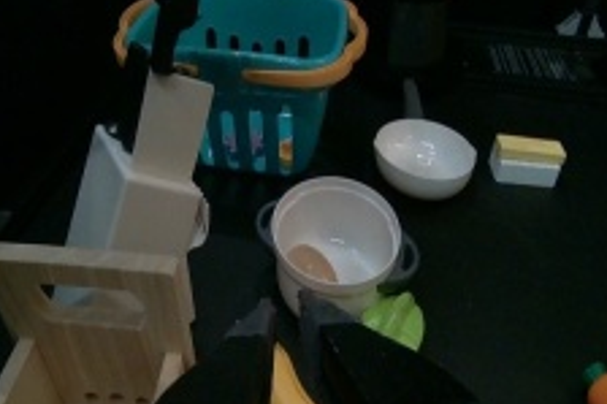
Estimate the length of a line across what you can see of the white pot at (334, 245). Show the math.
Physical size ~ 11.2 cm
Edge pixels: (275, 248), (402, 248)
Size in pixels = 402 - 275 = 127 px
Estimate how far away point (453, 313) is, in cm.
39.5
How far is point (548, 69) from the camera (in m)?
0.70
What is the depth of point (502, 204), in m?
0.49
